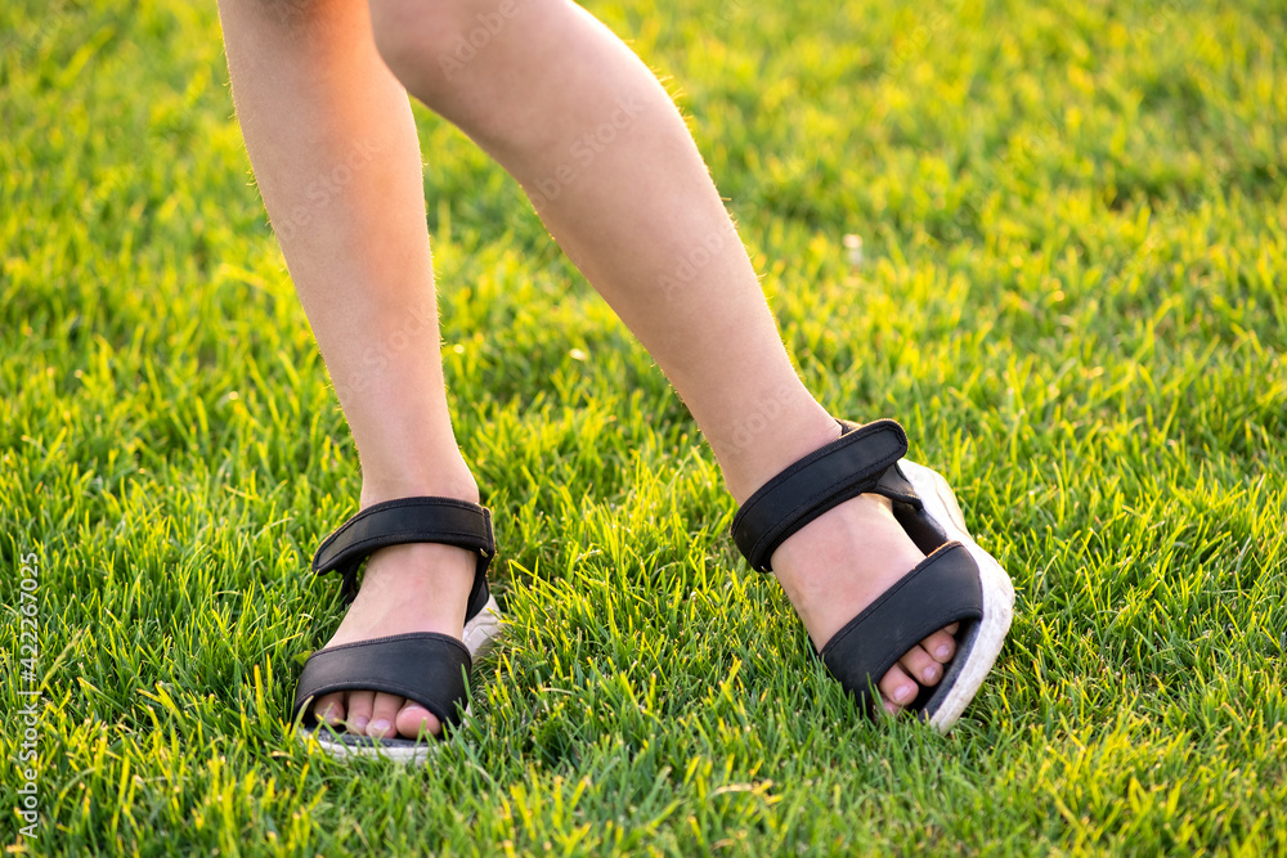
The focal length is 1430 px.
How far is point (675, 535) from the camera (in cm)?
75.3
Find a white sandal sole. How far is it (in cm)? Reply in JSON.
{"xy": [990, 591], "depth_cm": 65.1}
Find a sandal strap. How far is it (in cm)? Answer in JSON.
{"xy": [411, 529], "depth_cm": 67.8}
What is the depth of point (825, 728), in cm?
64.3
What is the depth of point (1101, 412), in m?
0.846
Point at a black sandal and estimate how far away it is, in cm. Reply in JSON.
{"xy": [913, 594], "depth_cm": 64.1}
